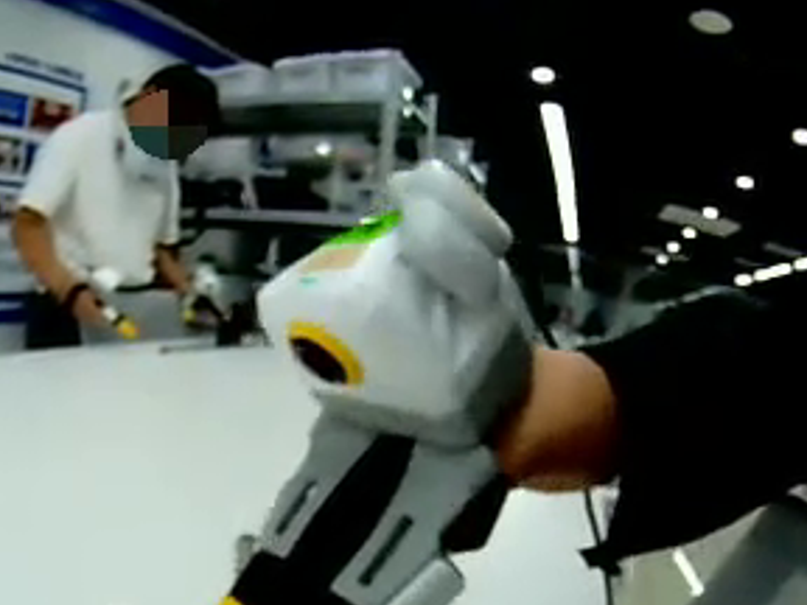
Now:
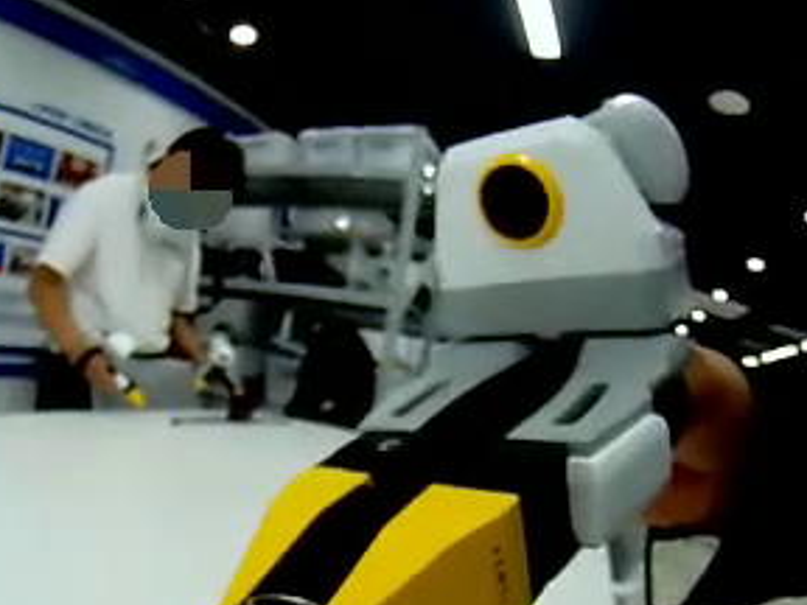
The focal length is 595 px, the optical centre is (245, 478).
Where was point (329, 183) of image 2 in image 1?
[306, 109]
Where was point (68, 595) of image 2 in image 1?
[62, 512]
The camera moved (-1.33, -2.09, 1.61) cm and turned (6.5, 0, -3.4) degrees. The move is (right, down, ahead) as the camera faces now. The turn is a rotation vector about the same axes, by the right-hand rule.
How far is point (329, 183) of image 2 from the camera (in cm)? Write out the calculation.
Match in image 1: (306, 109)
Lens distortion: too large to triangulate
Estimated depth ≈ 249.8 cm
